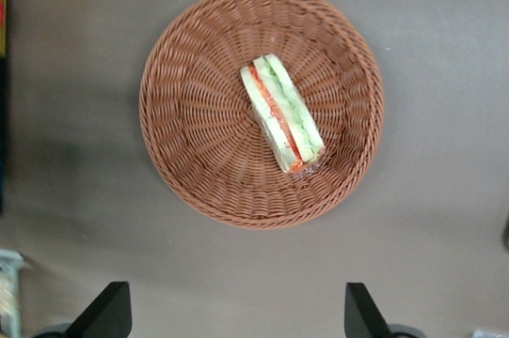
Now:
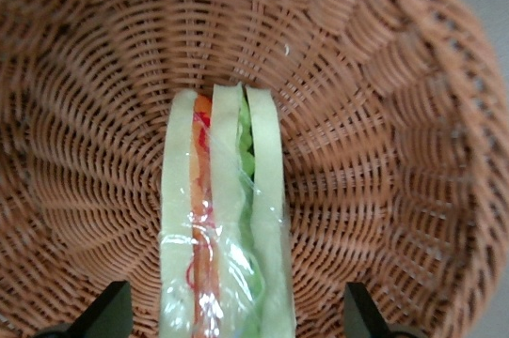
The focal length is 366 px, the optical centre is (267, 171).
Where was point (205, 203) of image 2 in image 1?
[266, 93]
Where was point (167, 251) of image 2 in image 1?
[261, 110]
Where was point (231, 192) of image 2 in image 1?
[273, 86]
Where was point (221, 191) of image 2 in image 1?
[270, 88]
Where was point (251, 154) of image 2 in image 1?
[275, 74]
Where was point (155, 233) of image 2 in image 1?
[250, 140]
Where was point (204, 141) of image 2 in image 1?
[258, 76]
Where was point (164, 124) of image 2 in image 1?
[237, 89]
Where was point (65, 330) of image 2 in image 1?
on the gripper
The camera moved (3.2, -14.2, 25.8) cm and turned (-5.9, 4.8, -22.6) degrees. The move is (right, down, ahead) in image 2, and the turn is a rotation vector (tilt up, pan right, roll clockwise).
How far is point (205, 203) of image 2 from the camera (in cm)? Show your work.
Same point in image 1: (266, 93)
Lens distortion: small
Corrected for the turn = (266, 93) rotated by (5.9, -4.8, 22.6) degrees = (274, 53)
Disparity in y = 53 - 203 = -150 px
Pixels from centre = 53 - 171 = -118 px
Depth = (focal length · move down - pixels from centre · move ahead) / disparity = (366 · (-14.2) - (-118) · 25.8) / (-150) = (-5197.2 - (-3044.4)) / (-150) = -2152.8 / (-150) = 14.4 cm
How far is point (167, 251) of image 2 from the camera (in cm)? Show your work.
Same point in image 1: (261, 110)
Lens distortion: small
Corrected for the turn = (261, 110) rotated by (5.9, -4.8, 22.6) degrees = (263, 68)
Disparity in y = 68 - 251 = -183 px
Pixels from centre = 68 - 171 = -103 px
Depth = (focal length · move down - pixels from centre · move ahead) / disparity = (366 · (-14.2) - (-103) · 25.8) / (-183) = (-5197.2 - (-2657.4)) / (-183) = -2539.8 / (-183) = 13.9 cm
